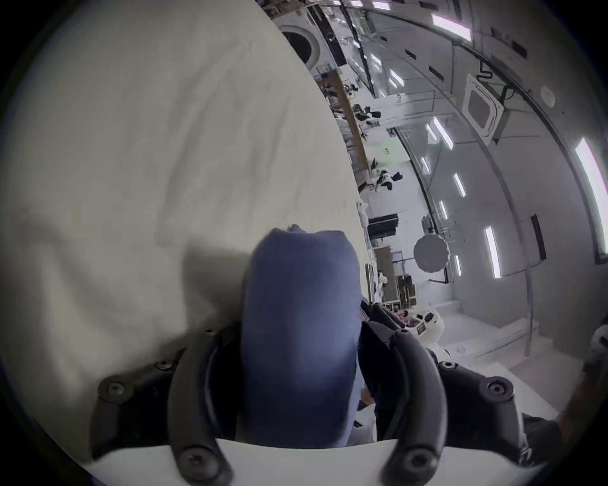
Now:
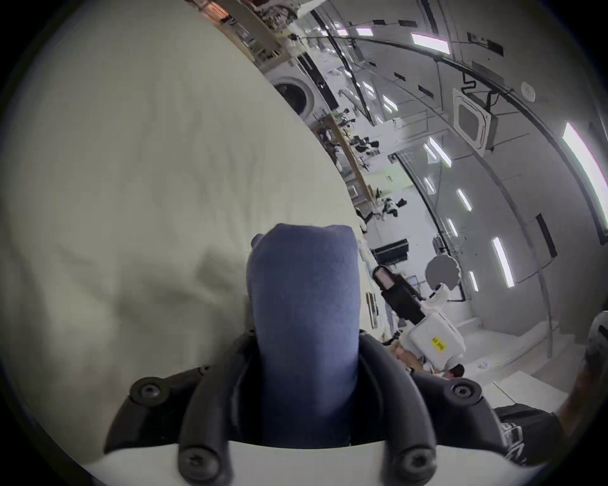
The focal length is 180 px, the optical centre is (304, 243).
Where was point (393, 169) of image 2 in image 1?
[391, 143]
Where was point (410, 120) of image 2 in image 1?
[415, 97]
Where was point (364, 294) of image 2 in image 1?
[365, 267]
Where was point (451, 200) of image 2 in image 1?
[445, 183]
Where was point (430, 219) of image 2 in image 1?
[422, 198]
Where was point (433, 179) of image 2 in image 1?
[430, 160]
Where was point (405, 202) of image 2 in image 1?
[400, 177]
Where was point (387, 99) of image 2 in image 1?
[394, 73]
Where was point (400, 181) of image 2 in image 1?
[397, 155]
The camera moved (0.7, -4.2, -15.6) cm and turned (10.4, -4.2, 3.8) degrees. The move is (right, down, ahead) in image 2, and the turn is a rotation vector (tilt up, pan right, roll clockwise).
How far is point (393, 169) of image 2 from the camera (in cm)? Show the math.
Match in image 1: (391, 143)
Lens distortion: too large to triangulate
Depth by eye ≈ 510.2 cm
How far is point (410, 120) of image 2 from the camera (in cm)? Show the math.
Match in image 1: (415, 97)
Lens distortion: too large to triangulate
Depth by eye ≈ 512.1 cm
